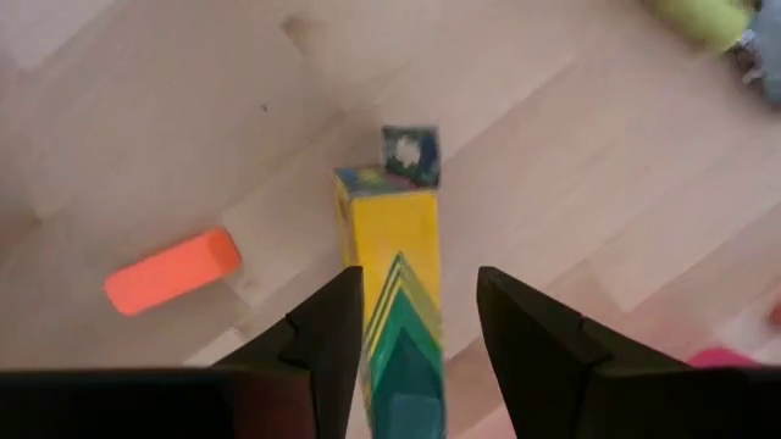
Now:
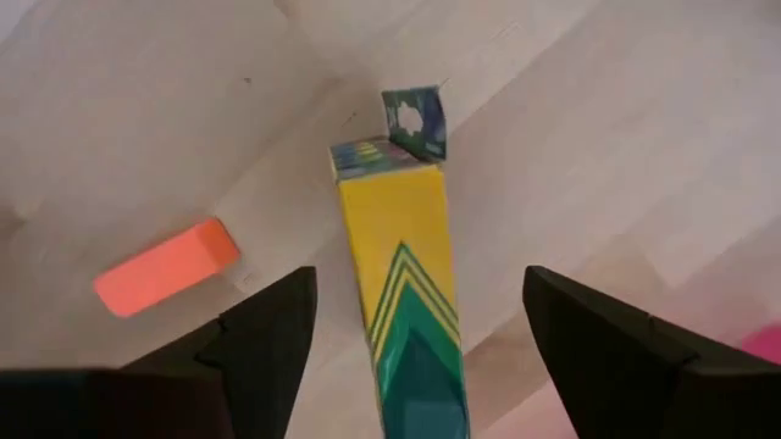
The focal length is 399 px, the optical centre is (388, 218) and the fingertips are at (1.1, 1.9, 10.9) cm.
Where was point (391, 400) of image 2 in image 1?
[380, 393]
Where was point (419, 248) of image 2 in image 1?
[413, 258]
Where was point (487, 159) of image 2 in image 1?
[469, 190]
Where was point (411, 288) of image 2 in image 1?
[404, 293]
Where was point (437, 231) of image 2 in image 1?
[429, 245]
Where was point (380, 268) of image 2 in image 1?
[380, 274]
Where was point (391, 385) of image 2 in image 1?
[381, 379]
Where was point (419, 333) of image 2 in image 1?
[407, 333]
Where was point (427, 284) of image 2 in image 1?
[417, 290]
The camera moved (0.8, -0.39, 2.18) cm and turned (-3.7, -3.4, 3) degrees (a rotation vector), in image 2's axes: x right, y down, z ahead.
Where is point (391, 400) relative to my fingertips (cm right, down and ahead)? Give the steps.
In image 1: (380, 393)
Lens distortion: small
Without the rotation = (380, 393) rotated by (3.7, 3.4, -3) degrees = (412, 363)
Disparity in y = 363 - 400 = -37 px
Pixels from centre = 363 - 218 = 145 px
Depth = (focal length × move down - pixels from centre × move ahead) / disparity = (399 × (-0.39) - 145 × 2.18) / (-37) = (-155.61 - 316.1) / (-37) = -471.71 / (-37) = 12.7 cm
Right of the camera = (x - centre x) × depth / focal length = (391 - 388) × 12.7 / 399 = 0.1 cm
Down from the camera = (y - centre y) × depth / focal length = (400 - 218) × 12.7 / 399 = 5.8 cm
From the fingertips = (right, down, depth) - fingertips = (0.1, 5.8, 12.7) - (1.1, 1.9, 10.9) = (-1.0, 3.9, 1.8) cm
Between the fingers? no
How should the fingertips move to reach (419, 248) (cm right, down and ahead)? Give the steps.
In image 1: (413, 258)
Lens distortion: small
Without the rotation = (413, 258) rotated by (3.7, 3.4, -3) degrees = (438, 230)
Disparity in x = 438 - 419 = 19 px
Pixels from centre = 438 - 388 = 50 px
Depth = (focal length × move right - pixels from centre × move ahead) / disparity = (399 × 0.8 - 50 × 2.18) / 19 = (319.2 - 109) / 19 = 210.2 / 19 = 11.1 cm
Right of the camera = (x - centre x) × depth / focal length = (419 - 388) × 11.1 / 399 = 0.9 cm
Down from the camera = (y - centre y) × depth / focal length = (248 - 218) × 11.1 / 399 = 0.8 cm
From the fingertips = (right, down, depth) - fingertips = (0.9, 0.8, 11.1) - (1.1, 1.9, 10.9) = (-0.2, -1.1, 0.2) cm
Between the fingers? maybe
